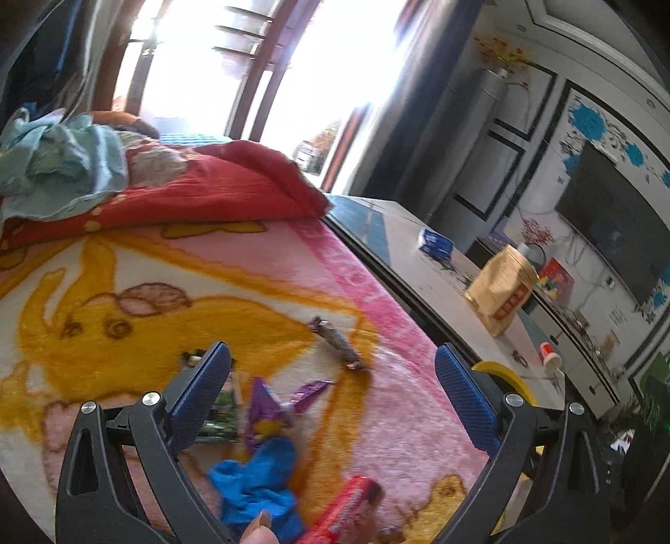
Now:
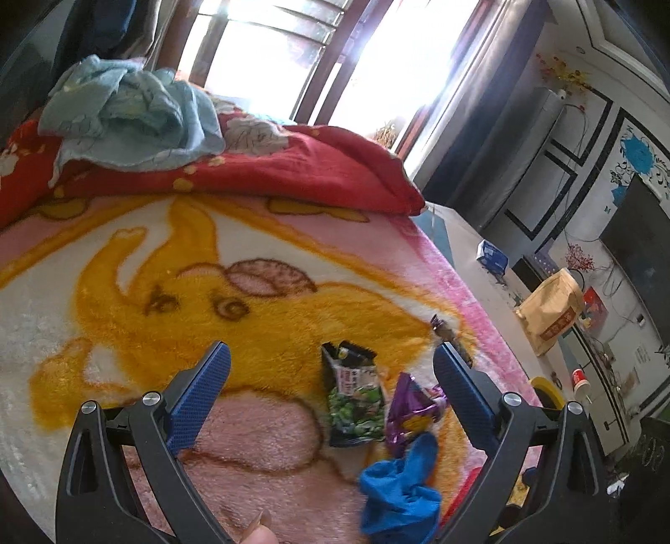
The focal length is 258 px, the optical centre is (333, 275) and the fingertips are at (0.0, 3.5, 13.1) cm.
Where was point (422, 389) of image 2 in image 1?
[271, 393]
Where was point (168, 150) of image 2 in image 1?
[78, 197]
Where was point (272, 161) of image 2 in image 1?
[164, 190]
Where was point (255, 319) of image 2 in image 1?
[135, 336]
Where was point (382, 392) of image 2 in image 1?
[234, 396]
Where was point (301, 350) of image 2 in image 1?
[170, 359]
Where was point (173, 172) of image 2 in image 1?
[84, 216]
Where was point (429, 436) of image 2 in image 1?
[283, 440]
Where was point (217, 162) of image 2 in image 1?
[118, 200]
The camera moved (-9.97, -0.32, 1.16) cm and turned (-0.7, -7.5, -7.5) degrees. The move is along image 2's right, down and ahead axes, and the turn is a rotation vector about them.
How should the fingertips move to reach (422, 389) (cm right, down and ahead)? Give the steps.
Match in image 1: (271, 393)
Lens distortion: too large to triangulate
Depth by eye ≈ 16.8 cm
Right of the camera ≈ 6.5 cm
Down from the camera ≈ 8.4 cm
From the fingertips = (right, down, depth) − fingertips = (6.5, 8.4, 16.8) − (0.0, 3.5, 13.1) = (6.5, 4.9, 3.7) cm
Would closing now pinch that exact spot? no
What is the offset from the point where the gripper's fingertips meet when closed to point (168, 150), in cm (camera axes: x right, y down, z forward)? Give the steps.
Match in image 1: (78, 197)
Lens distortion: too large to triangulate
Depth by eye ≈ 21.8 cm
Right of the camera ≈ -18.4 cm
Down from the camera ≈ -13.8 cm
From the fingertips = (right, down, depth) − fingertips = (-18.4, -13.8, 21.8) − (0.0, 3.5, 13.1) = (-18.4, -17.3, 8.7) cm
Would closing now pinch that exact spot? no
